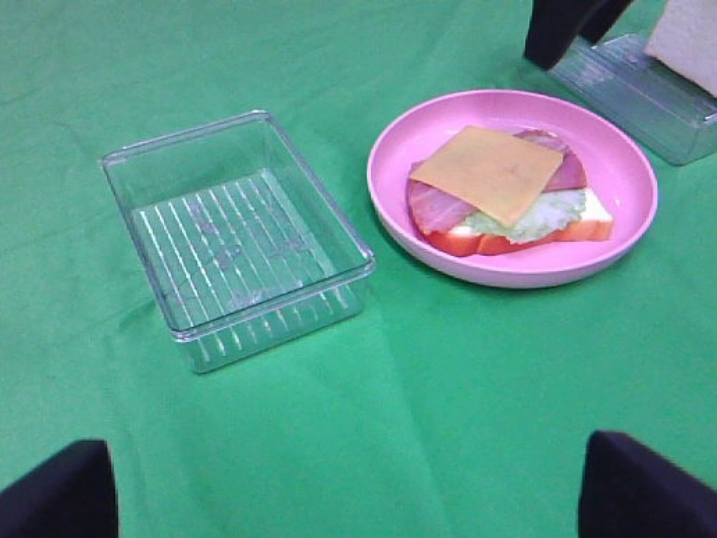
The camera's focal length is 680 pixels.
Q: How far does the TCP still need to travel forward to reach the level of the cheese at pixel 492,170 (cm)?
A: Approximately 40.8 cm
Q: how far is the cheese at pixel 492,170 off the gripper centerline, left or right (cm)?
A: Right: 11.4 cm
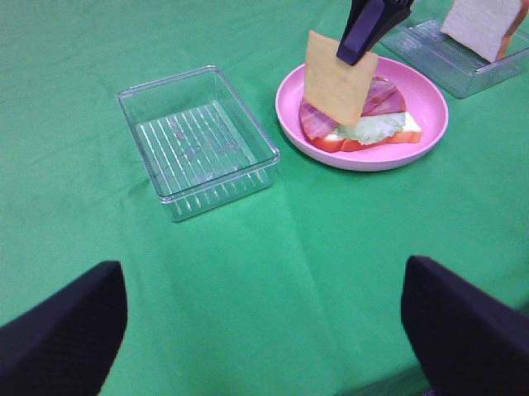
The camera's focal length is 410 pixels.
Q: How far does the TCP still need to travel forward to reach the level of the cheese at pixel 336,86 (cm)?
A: Approximately 35.3 cm
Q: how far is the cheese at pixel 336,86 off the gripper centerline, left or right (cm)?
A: Right: 8.6 cm
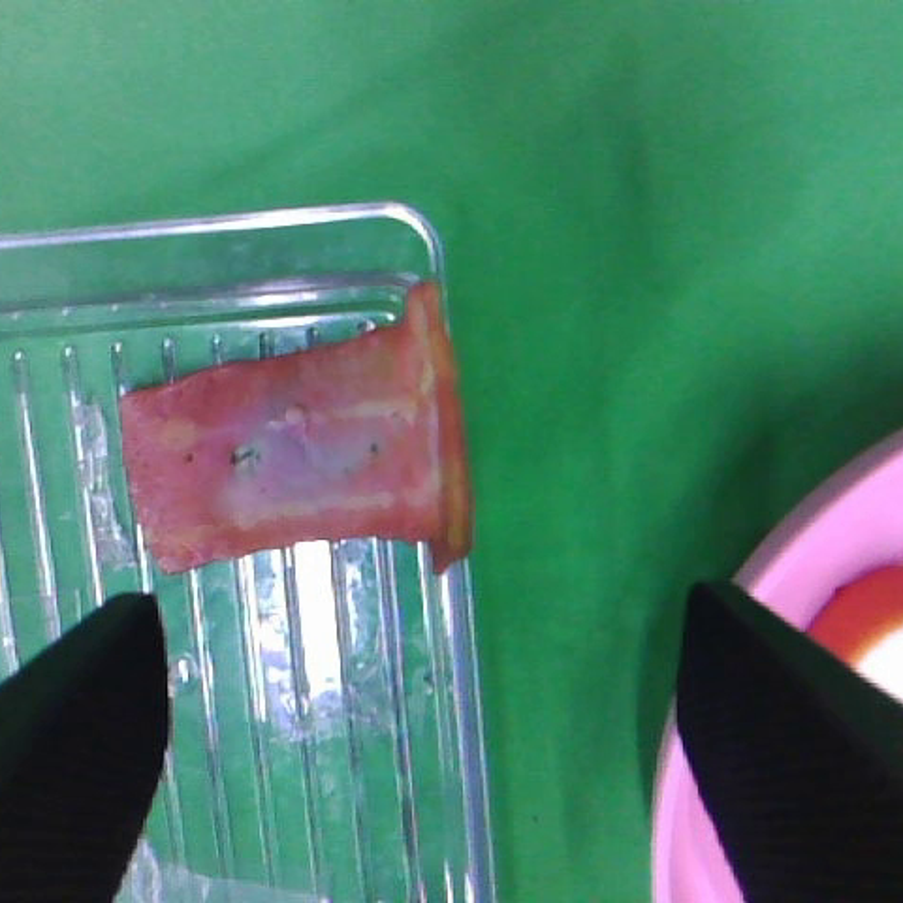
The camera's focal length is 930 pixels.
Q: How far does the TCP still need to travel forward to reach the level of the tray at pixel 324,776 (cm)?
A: Approximately 7.2 cm
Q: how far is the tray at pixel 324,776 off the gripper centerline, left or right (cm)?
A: Left: 2.1 cm
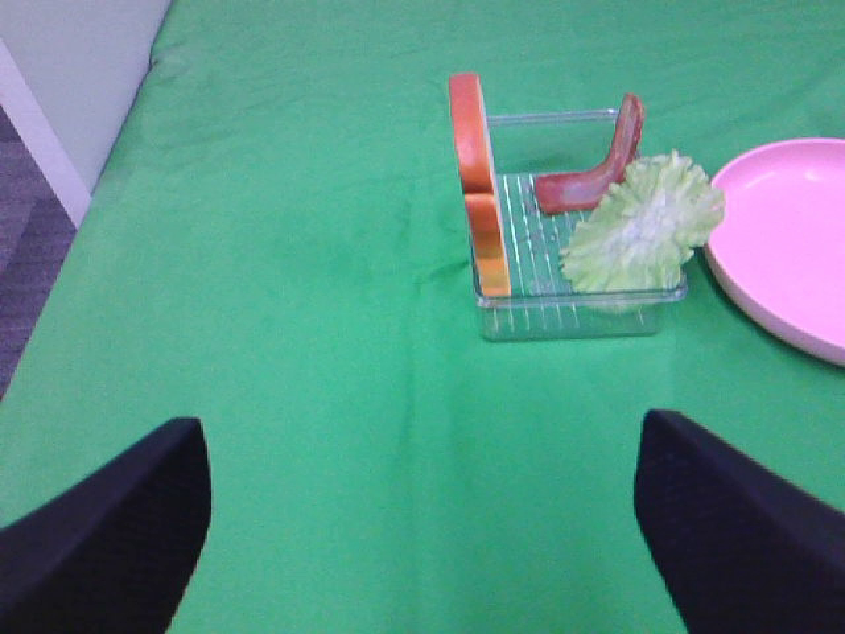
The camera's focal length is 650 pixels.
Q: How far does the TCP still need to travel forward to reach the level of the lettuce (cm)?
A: Approximately 32.8 cm
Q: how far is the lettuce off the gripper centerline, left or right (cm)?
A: Right: 15.3 cm
